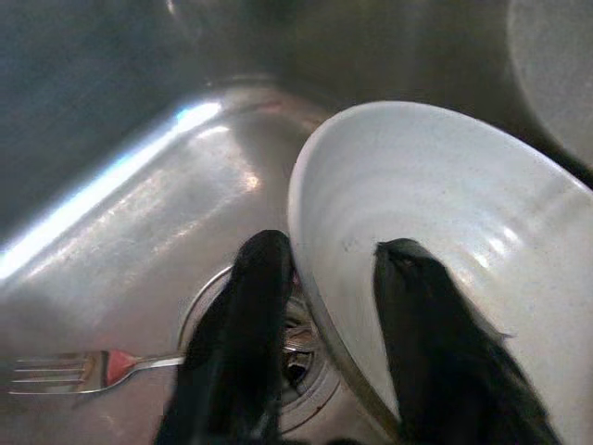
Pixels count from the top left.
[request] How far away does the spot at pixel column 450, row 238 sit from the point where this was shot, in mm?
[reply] 168 mm
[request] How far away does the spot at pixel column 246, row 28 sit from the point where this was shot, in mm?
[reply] 261 mm
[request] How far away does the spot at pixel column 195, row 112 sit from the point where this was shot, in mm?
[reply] 298 mm
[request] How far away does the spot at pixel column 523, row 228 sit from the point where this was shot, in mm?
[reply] 165 mm
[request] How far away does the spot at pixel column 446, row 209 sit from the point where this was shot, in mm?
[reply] 168 mm
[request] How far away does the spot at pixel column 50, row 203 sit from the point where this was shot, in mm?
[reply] 265 mm
